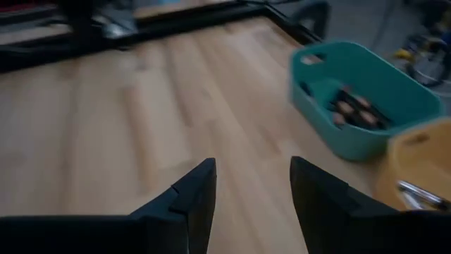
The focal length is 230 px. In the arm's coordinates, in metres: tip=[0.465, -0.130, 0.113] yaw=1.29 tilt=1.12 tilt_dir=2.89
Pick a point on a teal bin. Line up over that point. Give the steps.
Teal bin: pixel (366, 106)
Where the gripper would land: (248, 246)
Gap right in the image ≈ 0.155 m
Gap up in the image ≈ 0.154 m
Image right, in the arm's axes = (cos(yaw), sin(yaw)) = (cos(1.29), sin(1.29)) = (0.277, 0.961)
Image up, in the arm's axes = (-sin(yaw), cos(yaw)) = (-0.961, 0.277)
Move = gap right × image right + gap up × image up = 0.155 × (0.277, 0.961) + 0.154 × (-0.961, 0.277) = (-0.105, 0.192) m
Goal = tip + move = (0.465, -0.130) + (-0.105, 0.192) = (0.360, 0.062) m
Length of the move = √((-0.105)² + 0.192²) = 0.219 m
Lined up before the move (within 0.02 m)? 0.219 ≥ 0.02, so no
